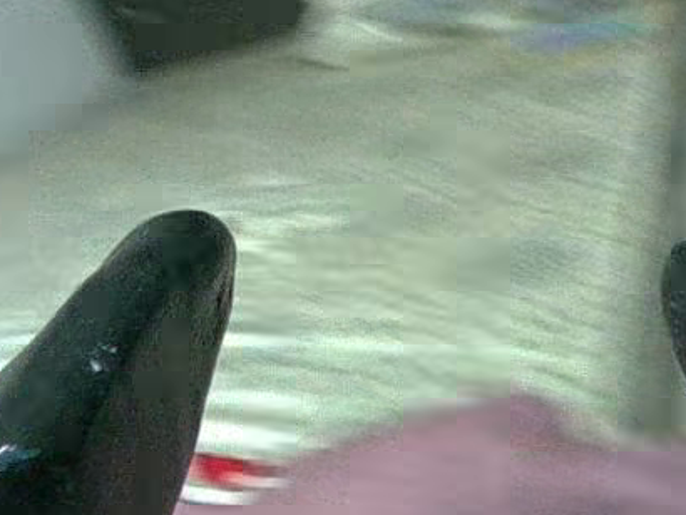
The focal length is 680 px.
<question>Determine whether pixel (666, 47) is positioned at a distance of less than 50 cm from the camera.
A: No
B: Yes</question>
<answer>A</answer>
<question>Which lies at a shorter distance from the camera: pixel (532, 316) or pixel (367, 241)?
A: pixel (367, 241)
B: pixel (532, 316)</question>
<answer>B</answer>
<question>Measure how much further back pixel (552, 134) is relative to pixel (345, 348).
A: 31 cm
B: 16 cm
C: 22 cm
D: 11 cm</question>
<answer>B</answer>
<question>Along the viewing direction, how far away is pixel (300, 328)?
A: 49 cm
B: 96 cm</question>
<answer>A</answer>
<question>What's the range from the camera to pixel (604, 169)?
A: 51 cm
B: 102 cm
C: 72 cm</question>
<answer>A</answer>
<question>Pixel (532, 316) to pixel (666, 47), how far?
A: 50 cm
B: 76 cm</question>
<answer>A</answer>
<question>What is the direct line distance between pixel (552, 134) and pixel (604, 169)?
A: 4 cm
B: 10 cm
C: 6 cm</question>
<answer>B</answer>
